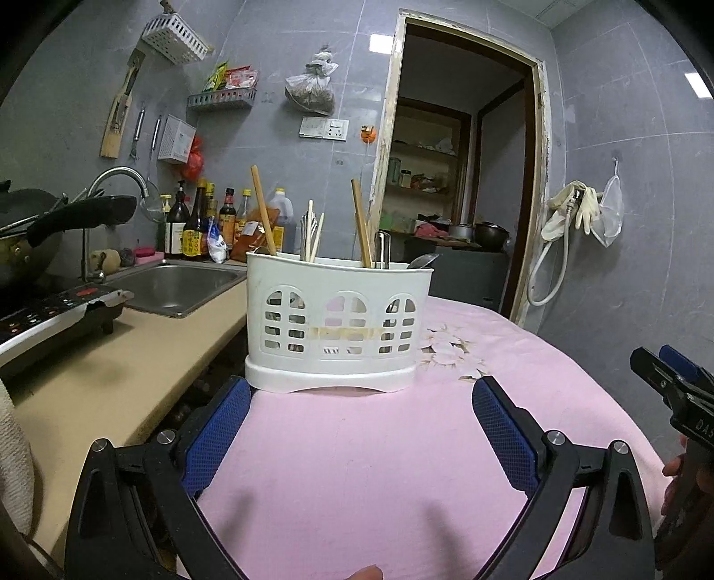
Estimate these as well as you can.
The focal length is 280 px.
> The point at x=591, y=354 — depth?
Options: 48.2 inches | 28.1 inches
28.1 inches
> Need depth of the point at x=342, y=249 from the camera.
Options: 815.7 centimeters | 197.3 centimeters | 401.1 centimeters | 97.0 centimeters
97.0 centimeters
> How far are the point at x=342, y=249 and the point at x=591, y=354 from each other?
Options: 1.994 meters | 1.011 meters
1.011 meters
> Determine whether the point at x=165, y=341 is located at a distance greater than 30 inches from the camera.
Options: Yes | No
No
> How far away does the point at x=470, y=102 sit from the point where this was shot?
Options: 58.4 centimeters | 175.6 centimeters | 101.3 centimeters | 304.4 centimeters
175.6 centimeters
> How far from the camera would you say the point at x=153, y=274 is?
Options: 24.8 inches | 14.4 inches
24.8 inches
